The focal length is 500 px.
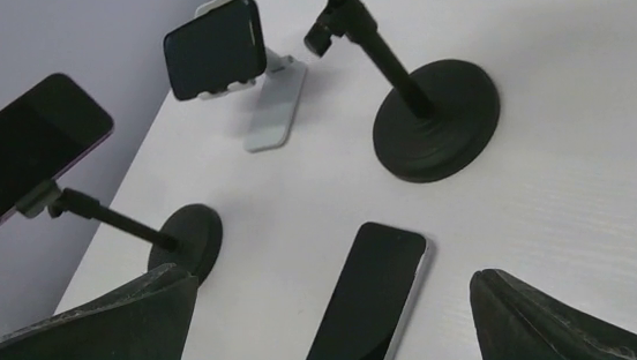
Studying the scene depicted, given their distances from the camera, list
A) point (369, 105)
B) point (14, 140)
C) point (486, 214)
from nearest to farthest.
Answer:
point (486, 214)
point (14, 140)
point (369, 105)

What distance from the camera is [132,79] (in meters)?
0.819

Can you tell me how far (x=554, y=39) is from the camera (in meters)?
0.382

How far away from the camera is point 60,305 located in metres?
0.730

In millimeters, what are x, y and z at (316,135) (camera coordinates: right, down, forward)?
(-1, -45, 514)

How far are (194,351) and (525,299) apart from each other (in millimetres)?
443

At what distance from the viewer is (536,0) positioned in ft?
1.346

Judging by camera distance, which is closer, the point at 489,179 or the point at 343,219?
the point at 489,179

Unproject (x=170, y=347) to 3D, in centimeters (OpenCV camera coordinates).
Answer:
(-3.8, 4.3, 12.7)

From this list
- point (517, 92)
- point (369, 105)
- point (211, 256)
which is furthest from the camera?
point (211, 256)

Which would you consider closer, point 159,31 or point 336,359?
point 336,359

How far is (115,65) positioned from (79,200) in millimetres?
406

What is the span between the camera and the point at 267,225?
50.2 centimetres

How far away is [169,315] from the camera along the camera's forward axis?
0.126m

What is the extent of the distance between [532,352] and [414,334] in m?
0.257

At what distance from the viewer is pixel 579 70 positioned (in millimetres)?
356

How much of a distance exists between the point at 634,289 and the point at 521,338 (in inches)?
8.47

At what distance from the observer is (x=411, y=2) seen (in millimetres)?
512

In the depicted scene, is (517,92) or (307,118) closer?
(517,92)

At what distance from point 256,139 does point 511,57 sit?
0.287 m

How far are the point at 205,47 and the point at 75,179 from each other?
0.388m

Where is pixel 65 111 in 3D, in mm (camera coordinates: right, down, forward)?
(-210, -56, 426)

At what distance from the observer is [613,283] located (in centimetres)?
27.9
